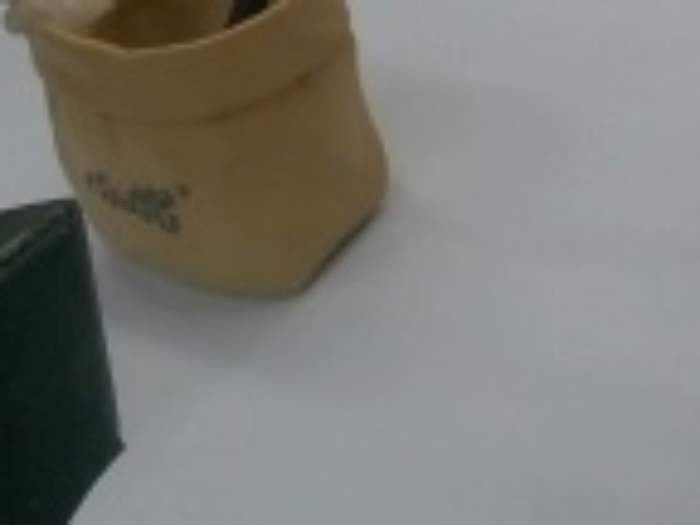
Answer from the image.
The picture puts the tan sack-shaped pen holder near (211, 114) at a depth of 250 mm.
For the spot at pixel (260, 507) versus the spot at pixel (614, 128), the deeper object is the spot at pixel (614, 128).
Along the camera's viewing axis, the spot at pixel (503, 435) is 233 mm out.
